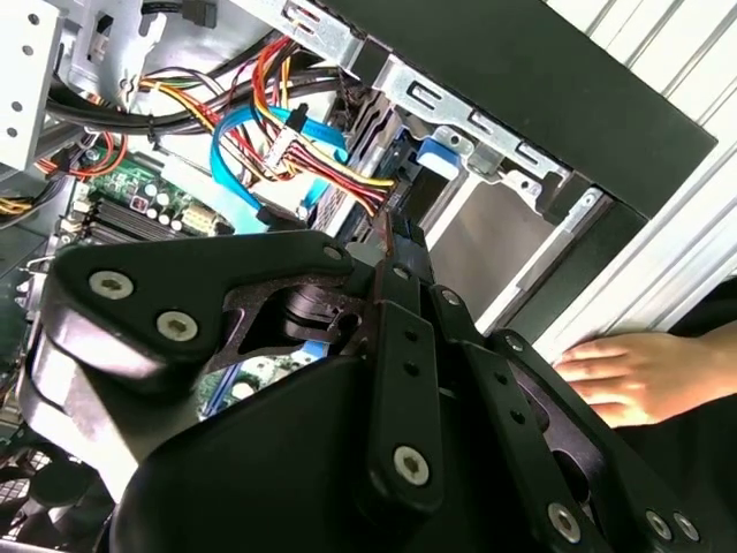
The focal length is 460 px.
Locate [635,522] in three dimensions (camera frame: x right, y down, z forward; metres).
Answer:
(0.047, 0.044, 0.079)

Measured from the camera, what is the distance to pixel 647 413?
0.417 metres

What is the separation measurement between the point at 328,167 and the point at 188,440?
5.20 inches

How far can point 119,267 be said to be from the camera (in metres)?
0.074

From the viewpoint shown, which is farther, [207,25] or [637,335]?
[637,335]

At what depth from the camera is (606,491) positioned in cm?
8.9

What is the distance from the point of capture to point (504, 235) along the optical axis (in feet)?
0.857

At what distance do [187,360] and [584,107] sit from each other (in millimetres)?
155

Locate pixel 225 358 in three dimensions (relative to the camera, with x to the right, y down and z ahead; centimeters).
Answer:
(-3.0, 1.8, 9.6)

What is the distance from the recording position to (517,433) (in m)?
0.080

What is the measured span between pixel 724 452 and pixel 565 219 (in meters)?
0.534

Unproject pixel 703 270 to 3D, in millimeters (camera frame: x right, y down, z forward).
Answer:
(305, -4, 410)

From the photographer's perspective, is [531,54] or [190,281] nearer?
[190,281]

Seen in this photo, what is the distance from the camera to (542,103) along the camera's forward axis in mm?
156

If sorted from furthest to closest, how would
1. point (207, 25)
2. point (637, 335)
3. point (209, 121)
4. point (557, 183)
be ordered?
1. point (637, 335)
2. point (207, 25)
3. point (209, 121)
4. point (557, 183)

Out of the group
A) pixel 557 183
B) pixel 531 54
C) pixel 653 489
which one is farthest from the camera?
pixel 557 183

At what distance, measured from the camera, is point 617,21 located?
1.004 ft

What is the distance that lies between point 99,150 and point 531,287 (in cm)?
29.4

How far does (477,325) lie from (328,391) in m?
0.143

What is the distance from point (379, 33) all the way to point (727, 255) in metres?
0.415

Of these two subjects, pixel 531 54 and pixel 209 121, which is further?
pixel 209 121

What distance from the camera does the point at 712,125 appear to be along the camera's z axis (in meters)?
0.344

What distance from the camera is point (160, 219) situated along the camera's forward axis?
0.325 meters
